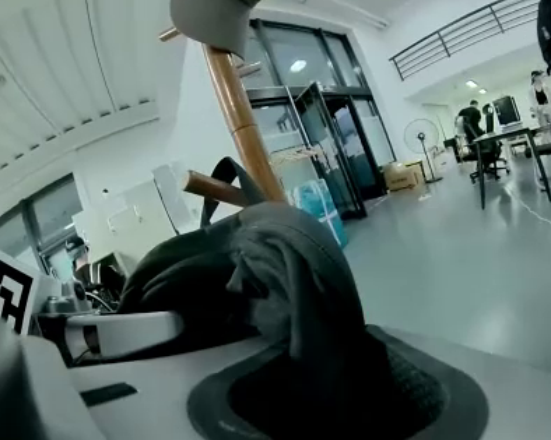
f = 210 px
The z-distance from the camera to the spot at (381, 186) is 416.1 centimetres.
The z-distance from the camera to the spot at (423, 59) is 368.9 centimetres.
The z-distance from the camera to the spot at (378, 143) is 441.2 centimetres.
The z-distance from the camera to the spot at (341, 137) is 430.7 centimetres.
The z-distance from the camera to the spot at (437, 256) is 132.5 centimetres.
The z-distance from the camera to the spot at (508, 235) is 96.2 centimetres.
